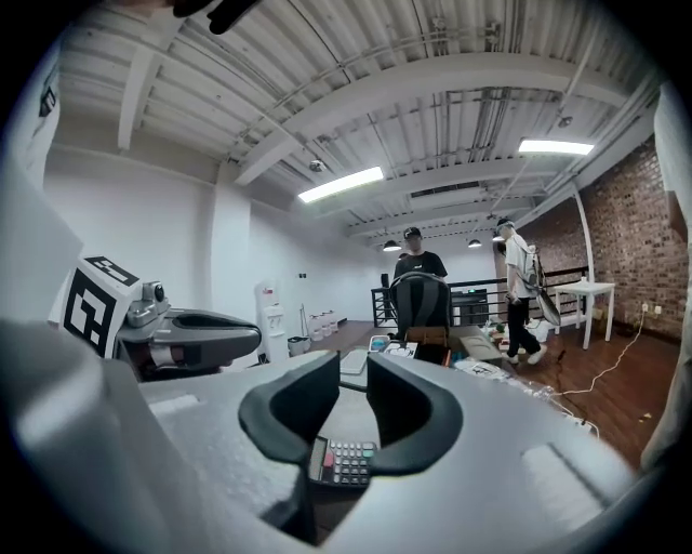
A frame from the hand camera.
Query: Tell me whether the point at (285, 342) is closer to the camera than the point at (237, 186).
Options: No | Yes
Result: No
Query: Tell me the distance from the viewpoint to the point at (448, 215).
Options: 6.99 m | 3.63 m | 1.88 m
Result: 3.63 m
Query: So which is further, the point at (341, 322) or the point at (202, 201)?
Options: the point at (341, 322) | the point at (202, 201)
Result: the point at (341, 322)
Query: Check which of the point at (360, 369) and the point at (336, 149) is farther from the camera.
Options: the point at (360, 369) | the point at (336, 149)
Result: the point at (336, 149)
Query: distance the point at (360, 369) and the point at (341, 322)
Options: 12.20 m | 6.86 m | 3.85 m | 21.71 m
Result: 3.85 m
